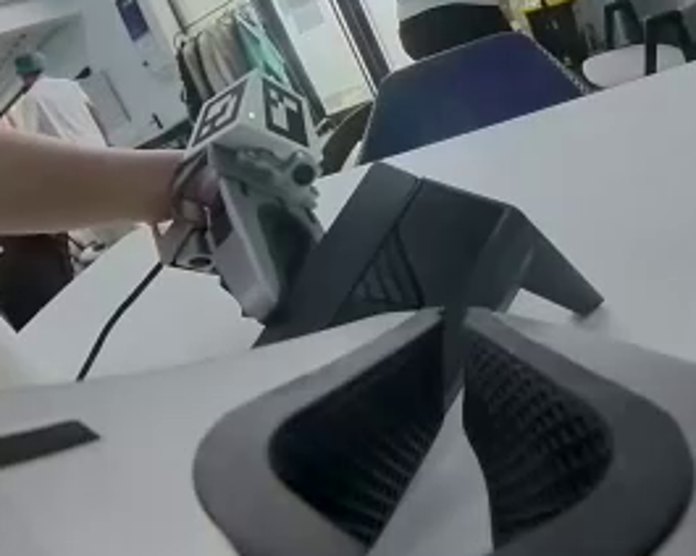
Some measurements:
I'd like the distance from the camera to pixel (221,69). [cm] Number only.

310

I'd like the distance from the camera to pixel (182,64). [cm] Number only.

321

I'd like the distance from the camera to pixel (122,11). [cm] Number only.

330

